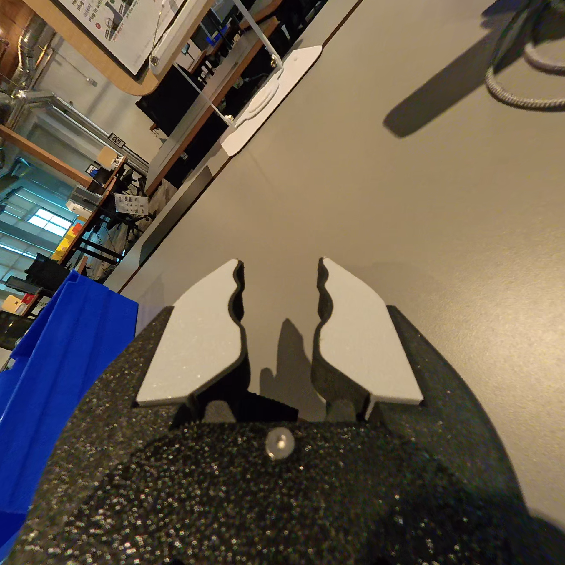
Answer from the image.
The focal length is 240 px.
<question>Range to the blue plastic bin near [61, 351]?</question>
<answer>26.4 cm</answer>
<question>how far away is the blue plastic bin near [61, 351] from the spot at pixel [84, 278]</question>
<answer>13.3 cm</answer>
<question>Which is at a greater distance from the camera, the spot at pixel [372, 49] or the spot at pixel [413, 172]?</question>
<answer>The spot at pixel [372, 49]</answer>
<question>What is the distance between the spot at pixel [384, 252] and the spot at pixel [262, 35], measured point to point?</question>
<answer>50.7 cm</answer>
